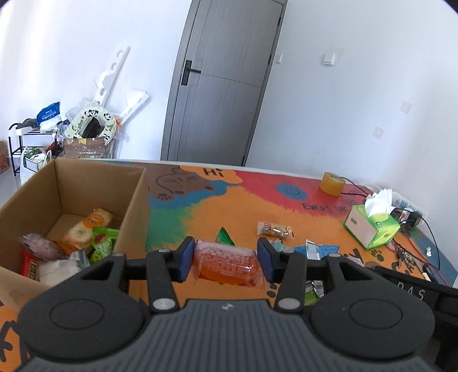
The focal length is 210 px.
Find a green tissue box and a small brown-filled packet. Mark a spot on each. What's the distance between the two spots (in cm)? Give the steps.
Green tissue box: at (372, 228), depth: about 35.8 cm
Small brown-filled packet: at (274, 228), depth: about 35.2 cm
Gap across the image: about 21.7 cm
Depth gap = 35.8 - 35.2 = 0.6 cm
Straight-line distance = sqrt(gap across the image^2 + depth gap^2) = sqrt(21.7^2 + 0.6^2) = 21.7 cm
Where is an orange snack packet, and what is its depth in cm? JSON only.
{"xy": [227, 262], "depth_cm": 12.3}
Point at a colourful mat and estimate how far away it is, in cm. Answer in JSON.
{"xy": [252, 200], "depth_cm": 45.5}
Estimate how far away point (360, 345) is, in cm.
3.7
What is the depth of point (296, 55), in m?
1.315
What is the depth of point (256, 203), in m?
0.448
